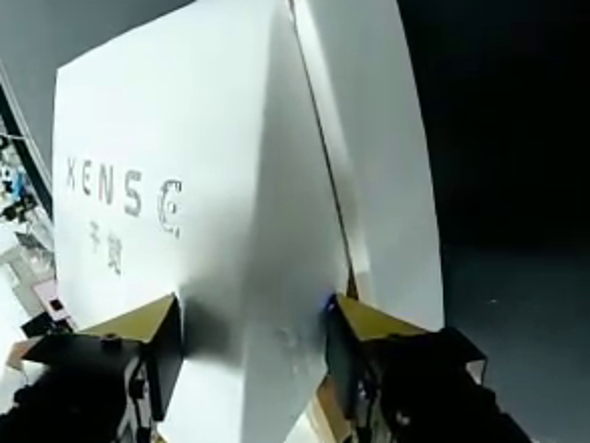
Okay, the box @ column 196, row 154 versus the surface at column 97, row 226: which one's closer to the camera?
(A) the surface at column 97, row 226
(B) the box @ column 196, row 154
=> B
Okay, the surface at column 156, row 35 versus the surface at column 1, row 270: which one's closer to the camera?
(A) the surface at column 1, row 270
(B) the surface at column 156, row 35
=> B
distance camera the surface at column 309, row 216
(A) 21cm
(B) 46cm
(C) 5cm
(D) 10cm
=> D
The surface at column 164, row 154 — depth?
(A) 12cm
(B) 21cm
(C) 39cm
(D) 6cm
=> A
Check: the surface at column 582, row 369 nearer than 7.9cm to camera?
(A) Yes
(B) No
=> B
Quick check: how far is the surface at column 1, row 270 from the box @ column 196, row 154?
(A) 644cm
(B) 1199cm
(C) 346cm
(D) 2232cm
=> C
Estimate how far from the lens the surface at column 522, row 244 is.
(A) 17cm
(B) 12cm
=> B
